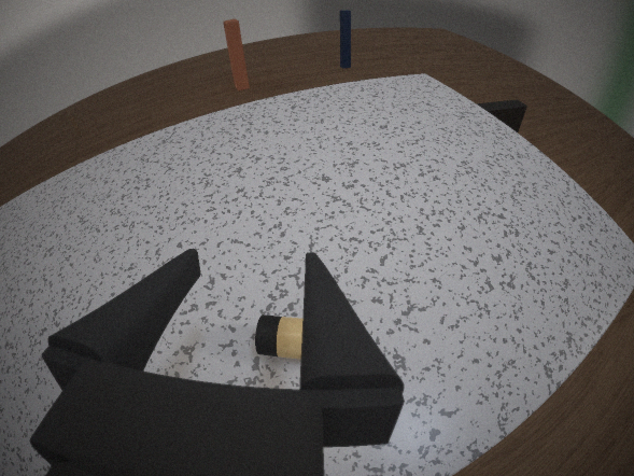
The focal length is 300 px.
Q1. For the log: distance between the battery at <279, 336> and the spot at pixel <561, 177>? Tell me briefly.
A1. Somewhere around 0.490 m.

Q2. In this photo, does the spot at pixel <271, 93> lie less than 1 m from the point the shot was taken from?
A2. no

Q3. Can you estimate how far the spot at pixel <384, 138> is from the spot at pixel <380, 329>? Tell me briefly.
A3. Approximately 0.299 m.

